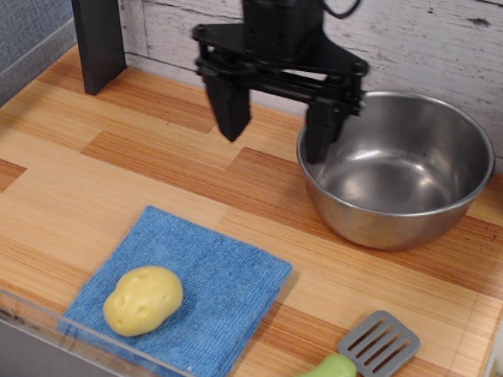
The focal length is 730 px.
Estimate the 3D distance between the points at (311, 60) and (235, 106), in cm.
6.7
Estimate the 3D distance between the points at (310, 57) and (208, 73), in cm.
6.0
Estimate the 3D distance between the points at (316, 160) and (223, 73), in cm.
7.2
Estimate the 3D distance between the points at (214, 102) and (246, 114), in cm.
3.4
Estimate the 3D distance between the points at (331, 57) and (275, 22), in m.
0.04
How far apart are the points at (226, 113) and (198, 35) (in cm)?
4.8
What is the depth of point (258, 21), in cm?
37.2
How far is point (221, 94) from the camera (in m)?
0.42
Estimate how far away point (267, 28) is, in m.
0.37
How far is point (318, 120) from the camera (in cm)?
39.4
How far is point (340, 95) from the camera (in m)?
0.39
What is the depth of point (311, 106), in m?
0.39
